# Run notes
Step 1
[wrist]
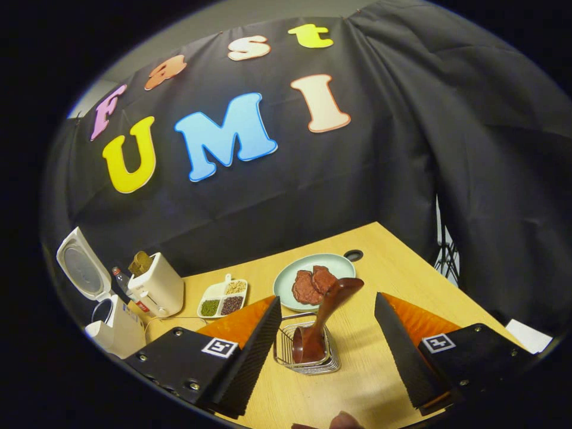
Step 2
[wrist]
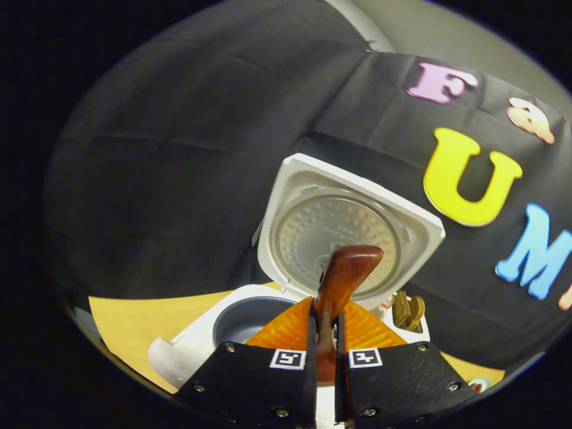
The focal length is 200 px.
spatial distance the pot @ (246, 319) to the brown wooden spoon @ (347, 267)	26.4 centimeters
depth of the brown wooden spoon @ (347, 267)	8.9 centimeters
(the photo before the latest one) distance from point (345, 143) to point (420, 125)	28.7 centimeters
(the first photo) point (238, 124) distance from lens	57.7 centimeters
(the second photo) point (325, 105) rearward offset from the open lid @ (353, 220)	42.7 centimeters
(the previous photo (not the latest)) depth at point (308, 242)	69.6 centimeters
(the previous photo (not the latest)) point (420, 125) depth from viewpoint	46.8 centimeters
